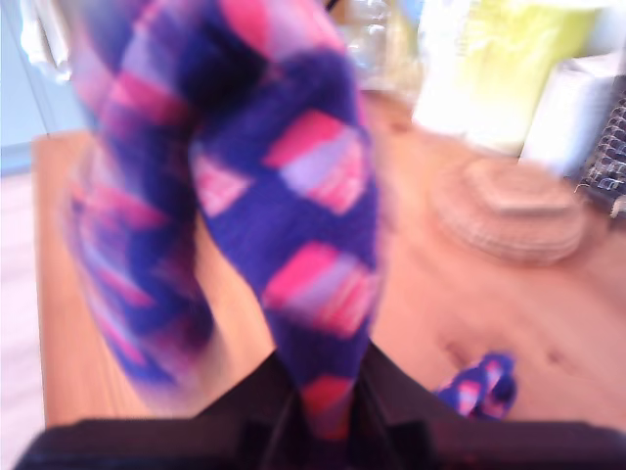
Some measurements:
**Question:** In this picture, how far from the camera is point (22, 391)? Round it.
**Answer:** 1.18 m

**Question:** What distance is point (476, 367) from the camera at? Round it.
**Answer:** 0.34 m

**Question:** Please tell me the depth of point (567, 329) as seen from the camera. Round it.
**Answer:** 0.43 m

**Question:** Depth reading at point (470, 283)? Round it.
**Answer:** 0.47 m

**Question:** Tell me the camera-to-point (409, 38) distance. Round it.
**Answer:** 0.73 m

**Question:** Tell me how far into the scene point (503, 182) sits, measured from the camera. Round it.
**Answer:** 0.54 m

